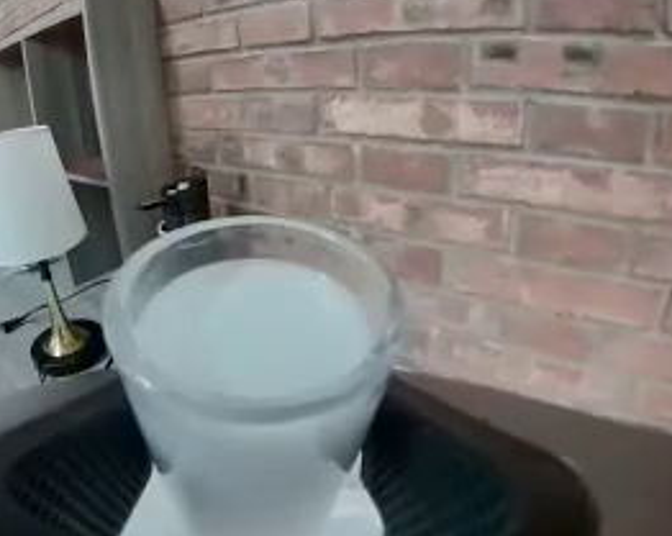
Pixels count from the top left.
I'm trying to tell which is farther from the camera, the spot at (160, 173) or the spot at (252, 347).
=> The spot at (160, 173)
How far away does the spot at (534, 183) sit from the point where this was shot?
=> Roughly 38.9cm
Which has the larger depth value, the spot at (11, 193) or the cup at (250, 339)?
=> The spot at (11, 193)
